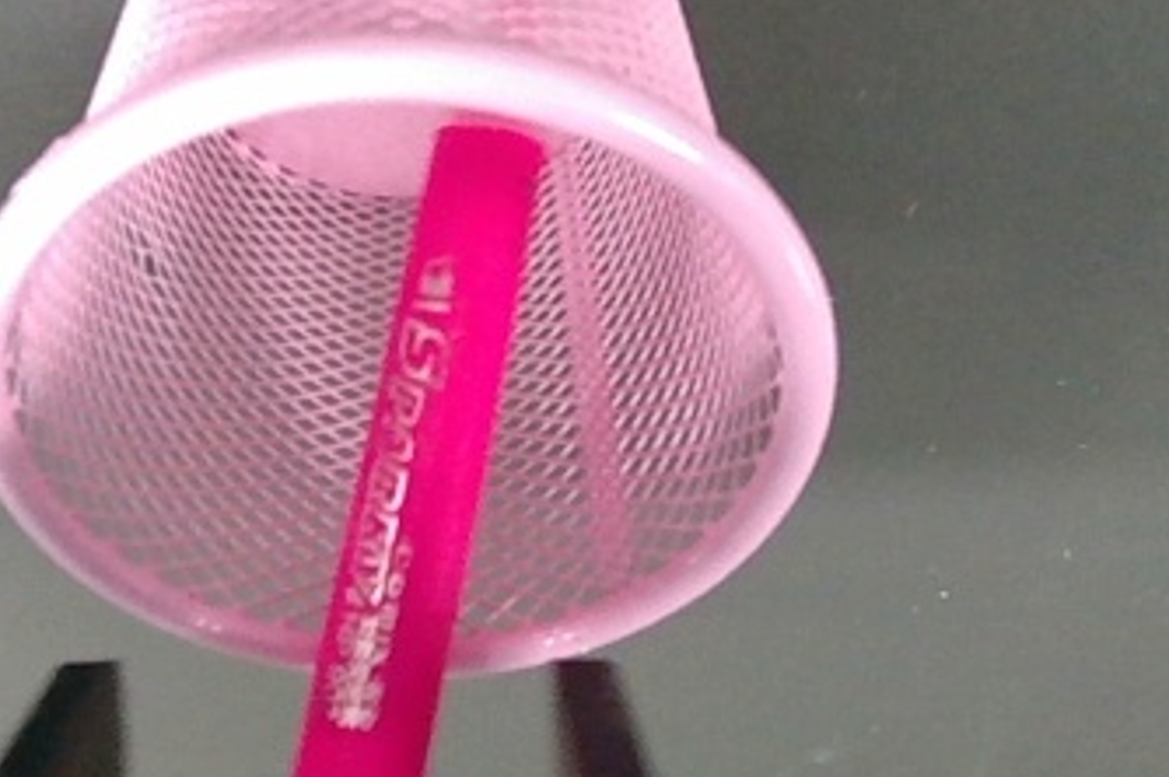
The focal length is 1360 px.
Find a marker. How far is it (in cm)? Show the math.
Position in the image: (421, 477)
Opposite edges: (349, 527), (473, 553)
Apparent size = sqrt((473 - 349)^2 + (553 - 527)^2) = 127 px
True size: about 1.3 cm
Depth = focal length * true size / apparent size = 1360 * 1.3 / 127 = 13.9 cm
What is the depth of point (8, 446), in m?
0.143
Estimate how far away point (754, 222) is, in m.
0.127
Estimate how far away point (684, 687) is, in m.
0.339
